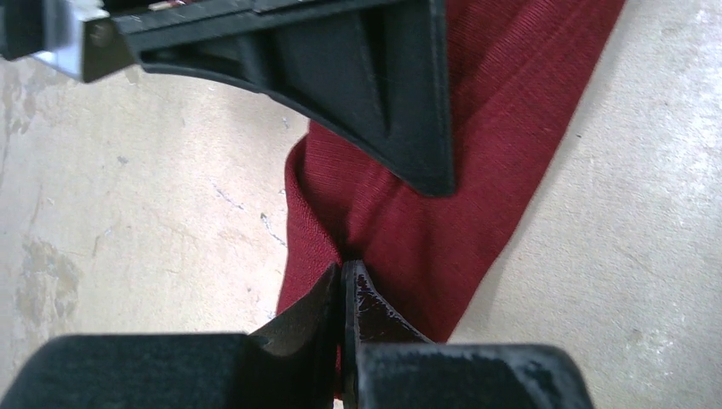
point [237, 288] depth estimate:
0.214 m
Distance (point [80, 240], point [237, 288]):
0.154 m
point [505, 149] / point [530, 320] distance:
0.072 m
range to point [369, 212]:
0.164 m
